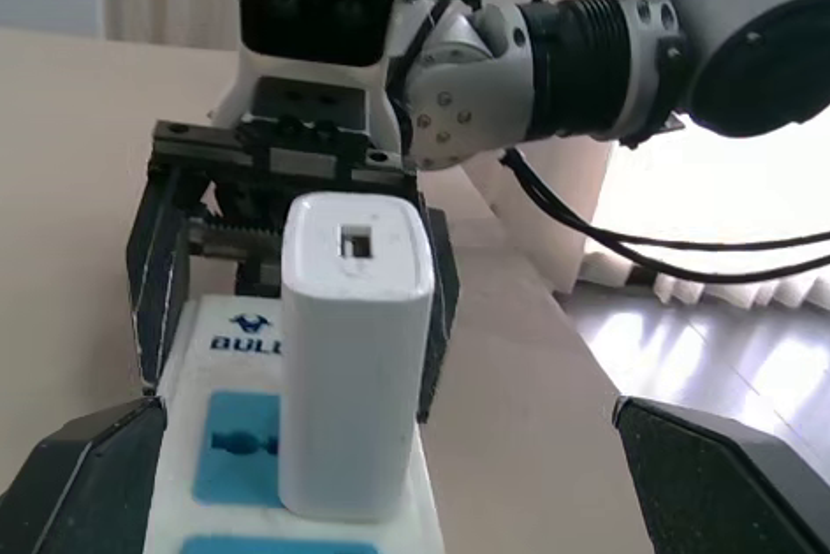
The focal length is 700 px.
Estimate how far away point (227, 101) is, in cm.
22.7
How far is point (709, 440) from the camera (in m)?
0.080
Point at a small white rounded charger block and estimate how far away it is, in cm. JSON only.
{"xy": [356, 257], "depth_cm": 12.2}
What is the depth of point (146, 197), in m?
0.201
